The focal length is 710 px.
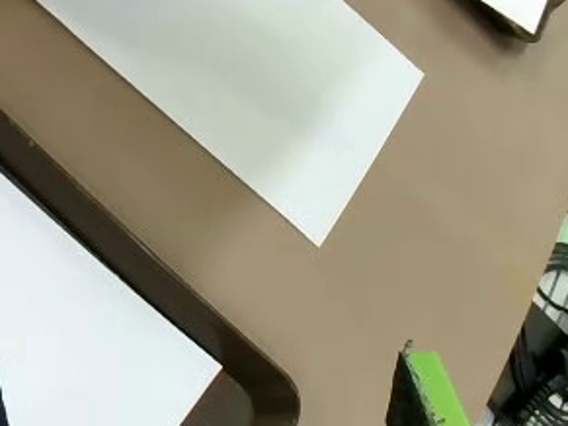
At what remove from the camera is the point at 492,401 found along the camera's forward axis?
2.458ft

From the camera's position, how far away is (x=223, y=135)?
0.516 metres

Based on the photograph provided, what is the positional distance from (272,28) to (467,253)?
253 mm

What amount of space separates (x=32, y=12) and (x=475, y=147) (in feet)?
1.326

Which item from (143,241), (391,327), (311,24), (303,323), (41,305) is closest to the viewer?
(41,305)

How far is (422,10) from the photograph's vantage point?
25.97 inches

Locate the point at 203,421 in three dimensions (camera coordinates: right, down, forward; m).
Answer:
(-0.049, 0.136, 0.446)

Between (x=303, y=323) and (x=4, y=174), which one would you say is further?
(x=303, y=323)

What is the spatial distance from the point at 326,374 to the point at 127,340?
150 millimetres

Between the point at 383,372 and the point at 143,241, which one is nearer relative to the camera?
the point at 143,241

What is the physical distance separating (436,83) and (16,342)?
43.2 cm

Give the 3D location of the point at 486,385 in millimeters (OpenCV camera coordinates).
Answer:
(173, 146, 569)

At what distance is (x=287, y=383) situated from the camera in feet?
1.497

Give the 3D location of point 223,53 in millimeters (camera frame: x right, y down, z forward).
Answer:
(-46, -123, 537)

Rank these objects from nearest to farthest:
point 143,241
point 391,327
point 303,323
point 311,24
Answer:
point 143,241, point 303,323, point 391,327, point 311,24

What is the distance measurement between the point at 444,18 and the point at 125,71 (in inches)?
13.34

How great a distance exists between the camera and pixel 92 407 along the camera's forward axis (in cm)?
41.4

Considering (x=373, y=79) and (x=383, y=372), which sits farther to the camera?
(x=373, y=79)

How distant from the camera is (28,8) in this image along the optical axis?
470 mm

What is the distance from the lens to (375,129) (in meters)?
0.585

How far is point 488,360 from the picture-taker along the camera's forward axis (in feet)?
1.894

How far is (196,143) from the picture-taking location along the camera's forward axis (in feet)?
1.654

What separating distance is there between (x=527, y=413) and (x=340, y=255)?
370 millimetres
